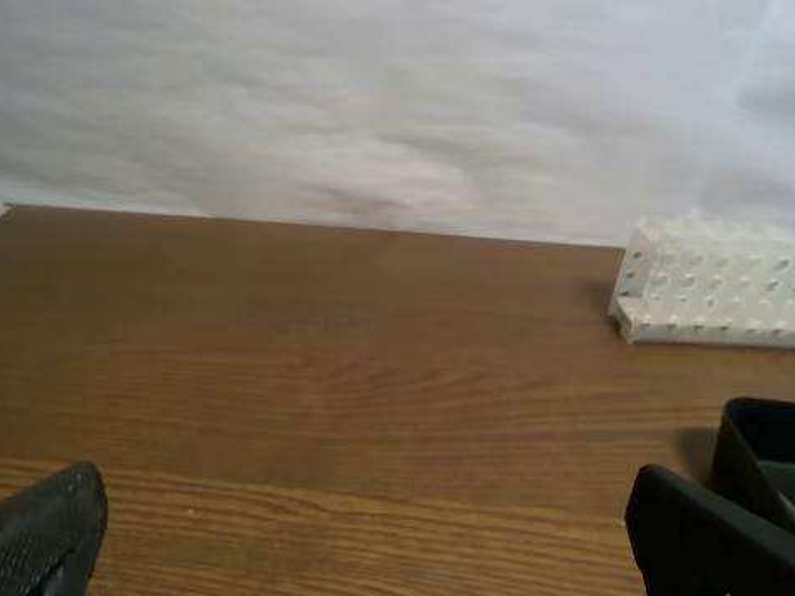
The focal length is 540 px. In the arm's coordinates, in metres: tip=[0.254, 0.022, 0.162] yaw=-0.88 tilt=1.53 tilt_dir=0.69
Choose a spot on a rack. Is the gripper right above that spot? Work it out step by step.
Rack: at (746, 283)
Going straight down, the gripper lands: below the picture
Error right in the picture ≈ 0.287 m
Error up in the picture ≈ 0.326 m
Picture right, in the arm's axes = (cos(yaw), sin(yaw)) = (cos(-0.88), sin(-0.88)) = (0.637, -0.771)
Picture up, in the arm's axes = (-sin(yaw), cos(yaw)) = (0.771, 0.637)
Move = error right · picture right + error up · picture up = 0.287 · (0.637, -0.771) + 0.326 · (0.771, 0.637) = (0.434, -0.014) m
Target = tip + move = (0.254, 0.022) + (0.434, -0.014) = (0.688, 0.008) m
Distance to move = √(0.434² + (-0.014)²) = 0.434 m
Lined up (within 0.02 m)? 0.434 ≥ 0.02, so no
